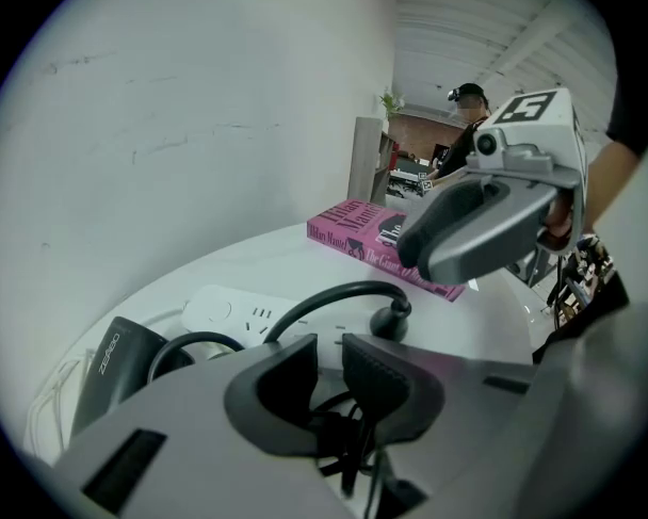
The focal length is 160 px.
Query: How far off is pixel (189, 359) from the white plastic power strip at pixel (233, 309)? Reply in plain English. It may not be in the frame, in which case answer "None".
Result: Straight-line distance, the white plastic power strip at pixel (233, 309) to pixel (189, 359): 58 millimeters.
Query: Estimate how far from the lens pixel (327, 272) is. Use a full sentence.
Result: The distance between the lens and pixel (327, 272) is 213 millimeters.
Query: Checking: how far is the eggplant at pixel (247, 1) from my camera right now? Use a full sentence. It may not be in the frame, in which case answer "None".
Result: None
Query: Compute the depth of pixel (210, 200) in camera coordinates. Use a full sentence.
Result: The distance from the camera to pixel (210, 200) comes out to 244 millimeters.
